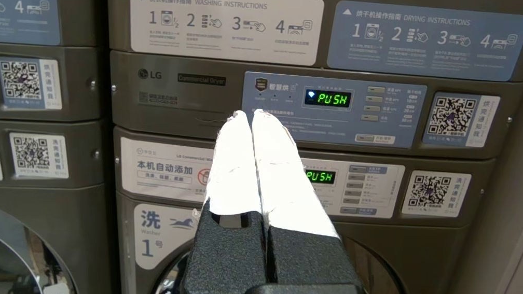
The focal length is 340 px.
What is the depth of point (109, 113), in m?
0.637
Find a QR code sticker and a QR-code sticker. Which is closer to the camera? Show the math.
QR code sticker: at (453, 109), depth ≈ 53.6 cm
QR-code sticker: at (38, 149), depth ≈ 61.4 cm
Depths: 53.6 < 61.4
Closer: QR code sticker
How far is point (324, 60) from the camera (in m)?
0.506
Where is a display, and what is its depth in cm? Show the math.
Location: (317, 97)
Edge pixels: (305, 96), (350, 100)
Span in the image = √((350 - 305)² + (100 - 96)²) = 45 px
True span ≈ 7.0 cm
Depth = focal length · true span / span in the image = 340 · 7.0 / 45 = 52.9 cm
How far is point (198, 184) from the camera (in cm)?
59.6
